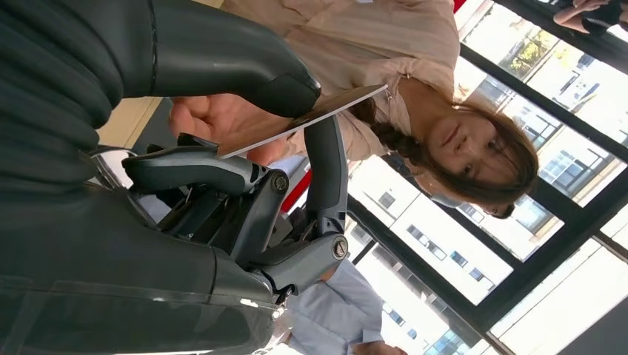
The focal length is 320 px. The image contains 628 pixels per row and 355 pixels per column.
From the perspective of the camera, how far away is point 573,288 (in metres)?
2.765

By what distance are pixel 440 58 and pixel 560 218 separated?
282.6 cm

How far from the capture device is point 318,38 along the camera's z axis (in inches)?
28.87

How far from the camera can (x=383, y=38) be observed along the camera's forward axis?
2.339 ft

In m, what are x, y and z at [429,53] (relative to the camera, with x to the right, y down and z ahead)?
(0.259, -0.285, 0.706)

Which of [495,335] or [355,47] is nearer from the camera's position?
[355,47]

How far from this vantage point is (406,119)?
71.6cm

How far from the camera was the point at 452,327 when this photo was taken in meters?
3.052

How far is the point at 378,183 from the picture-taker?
10.777 ft

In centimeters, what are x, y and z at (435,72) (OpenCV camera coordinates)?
(27.5, -24.5, 71.4)

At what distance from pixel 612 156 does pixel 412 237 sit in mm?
1776

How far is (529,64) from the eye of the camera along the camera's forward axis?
2823mm

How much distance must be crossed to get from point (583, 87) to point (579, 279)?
5.453 ft

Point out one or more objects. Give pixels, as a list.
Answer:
- thin pale card (304,122)

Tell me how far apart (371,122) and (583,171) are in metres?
2.903

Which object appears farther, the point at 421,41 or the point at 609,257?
the point at 609,257

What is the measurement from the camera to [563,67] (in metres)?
2.728
